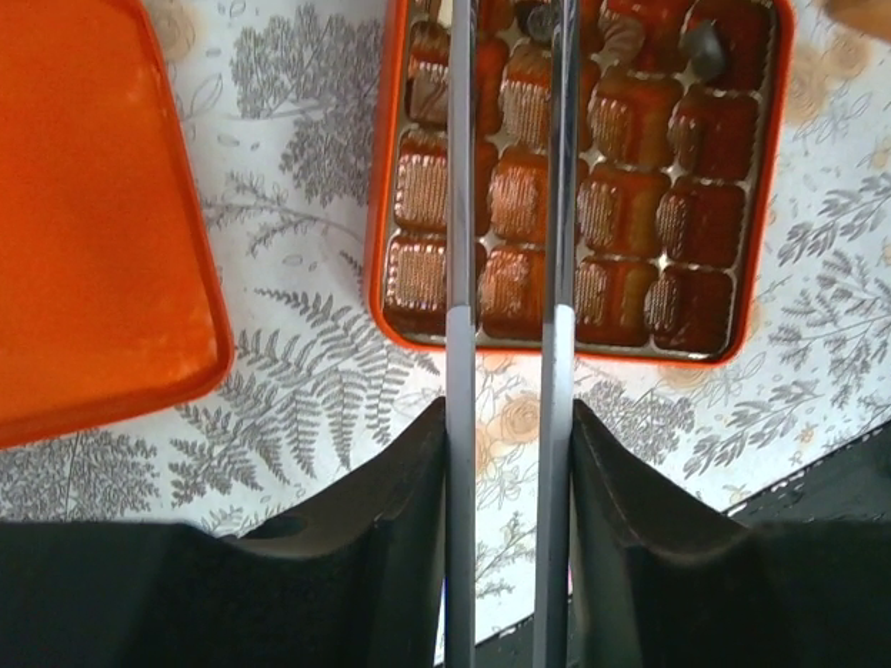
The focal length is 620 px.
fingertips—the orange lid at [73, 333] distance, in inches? 8.9 inches.
